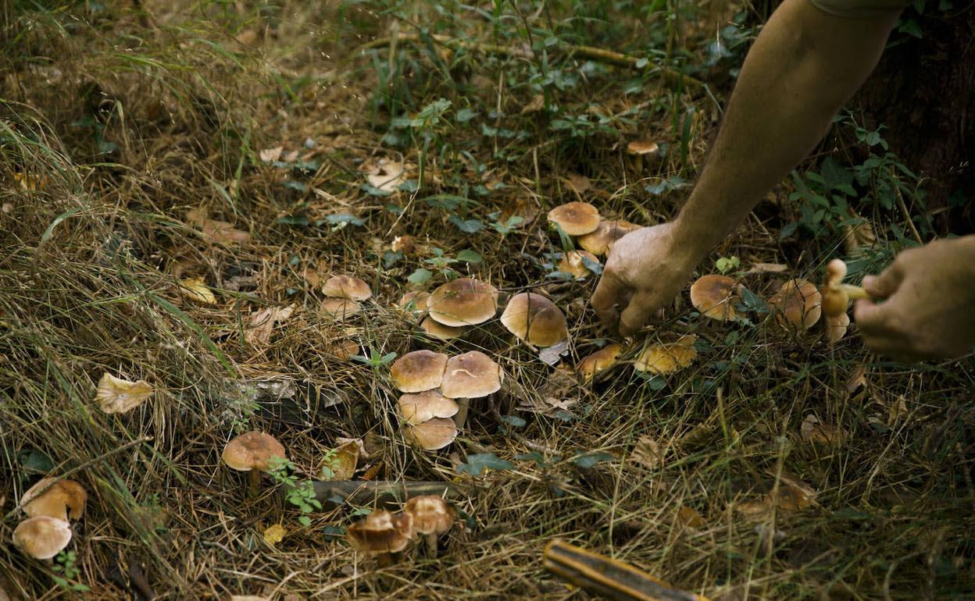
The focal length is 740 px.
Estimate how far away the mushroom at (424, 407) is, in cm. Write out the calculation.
Opposite edges: (399, 410), (457, 403)
Real size ≈ 19.7 cm
Size in the image = √((457 - 399)² + (410 - 403)²) = 58 px
Distance = focal length · real size / size in the image = 740 · 19.7 / 58 = 251.3 cm
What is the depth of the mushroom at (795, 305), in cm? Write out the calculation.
Opposite edges: (798, 278), (798, 331)
Real size ≈ 19.6 cm
Size in the image = 331 - 278 = 53 px
Distance = focal length · real size / size in the image = 740 · 19.6 / 53 = 273.7 cm
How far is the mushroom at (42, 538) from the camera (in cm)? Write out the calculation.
Opposite edges: (12, 538), (72, 538)
Real size ≈ 16.1 cm
Size in the image = 72 - 12 = 60 px
Distance = focal length · real size / size in the image = 740 · 16.1 / 60 = 198.6 cm
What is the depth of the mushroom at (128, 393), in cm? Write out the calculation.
Opposite edges: (96, 393), (154, 393)
Real size ≈ 17.6 cm
Size in the image = 154 - 96 = 58 px
Distance = focal length · real size / size in the image = 740 · 17.6 / 58 = 224.6 cm
